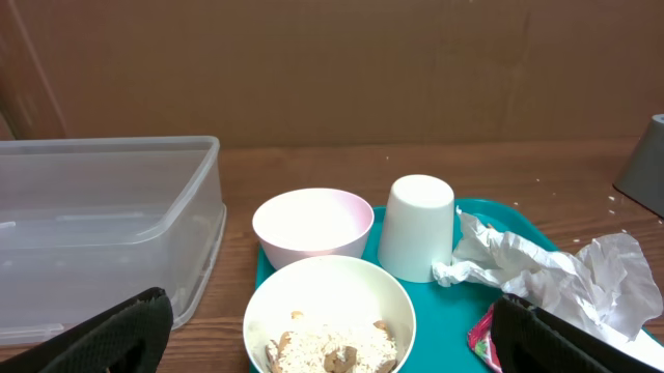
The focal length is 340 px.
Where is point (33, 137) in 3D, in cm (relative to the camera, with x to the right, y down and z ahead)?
(-51.9, -8.7, 57.6)

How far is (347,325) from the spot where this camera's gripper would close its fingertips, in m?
0.194

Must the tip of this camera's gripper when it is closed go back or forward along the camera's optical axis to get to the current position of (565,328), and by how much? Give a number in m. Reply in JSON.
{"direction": "back", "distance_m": 0.025}

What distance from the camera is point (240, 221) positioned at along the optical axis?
41.5 cm

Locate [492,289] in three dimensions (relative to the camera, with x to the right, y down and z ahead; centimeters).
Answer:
(14.8, 9.5, 31.2)

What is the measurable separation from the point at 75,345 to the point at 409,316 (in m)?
0.218

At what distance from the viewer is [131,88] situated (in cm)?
54.2

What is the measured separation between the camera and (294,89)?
1.836 ft

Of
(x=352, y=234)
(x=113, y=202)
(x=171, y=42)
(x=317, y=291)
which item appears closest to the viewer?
(x=317, y=291)

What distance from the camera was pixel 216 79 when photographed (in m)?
0.543

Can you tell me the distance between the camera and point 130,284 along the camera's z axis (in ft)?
0.827

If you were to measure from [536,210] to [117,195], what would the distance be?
52.4 centimetres

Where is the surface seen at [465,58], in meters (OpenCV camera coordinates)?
(0.216, -0.212, 0.549)

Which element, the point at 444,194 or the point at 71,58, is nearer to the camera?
the point at 444,194

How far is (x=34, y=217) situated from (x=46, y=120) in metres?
0.240

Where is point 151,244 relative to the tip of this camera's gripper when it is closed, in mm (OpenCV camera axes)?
(-126, 6, 139)

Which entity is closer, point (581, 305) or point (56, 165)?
point (581, 305)

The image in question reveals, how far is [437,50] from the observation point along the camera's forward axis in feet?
1.774

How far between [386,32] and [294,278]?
0.418 metres

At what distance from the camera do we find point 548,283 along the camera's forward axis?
230 millimetres

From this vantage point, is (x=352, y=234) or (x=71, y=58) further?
(x=71, y=58)

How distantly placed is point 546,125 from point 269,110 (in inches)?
19.95

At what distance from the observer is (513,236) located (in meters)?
0.265

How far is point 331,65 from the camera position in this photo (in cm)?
54.3

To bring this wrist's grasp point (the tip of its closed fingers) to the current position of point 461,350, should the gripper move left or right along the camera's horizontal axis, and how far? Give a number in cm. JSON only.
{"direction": "right", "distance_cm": 10.0}

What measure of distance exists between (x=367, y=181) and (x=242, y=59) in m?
0.277

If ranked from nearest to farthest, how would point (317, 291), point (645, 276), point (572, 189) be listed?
point (645, 276) → point (317, 291) → point (572, 189)
